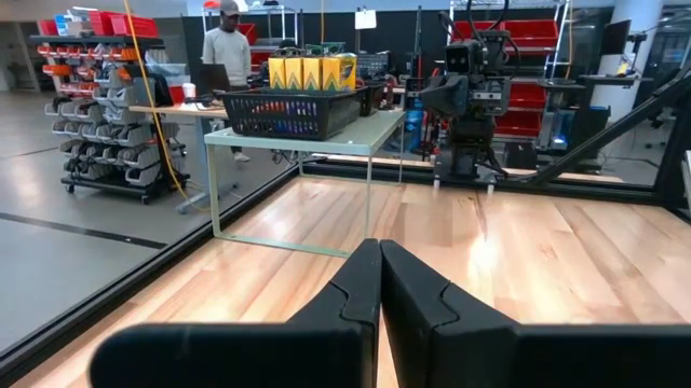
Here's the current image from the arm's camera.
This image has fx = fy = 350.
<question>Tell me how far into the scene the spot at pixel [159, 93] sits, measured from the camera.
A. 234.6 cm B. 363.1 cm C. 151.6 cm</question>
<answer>A</answer>
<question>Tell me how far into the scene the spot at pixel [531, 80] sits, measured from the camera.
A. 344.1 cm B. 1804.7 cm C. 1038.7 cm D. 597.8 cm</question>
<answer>A</answer>
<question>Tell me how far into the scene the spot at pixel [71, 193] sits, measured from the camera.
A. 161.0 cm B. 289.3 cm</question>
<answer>B</answer>
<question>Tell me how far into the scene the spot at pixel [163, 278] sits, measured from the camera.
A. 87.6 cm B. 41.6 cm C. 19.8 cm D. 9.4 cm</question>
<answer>B</answer>
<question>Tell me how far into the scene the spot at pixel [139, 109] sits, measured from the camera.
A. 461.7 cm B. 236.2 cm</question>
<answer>B</answer>
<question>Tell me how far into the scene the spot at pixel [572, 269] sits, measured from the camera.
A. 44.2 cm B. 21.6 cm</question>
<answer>A</answer>
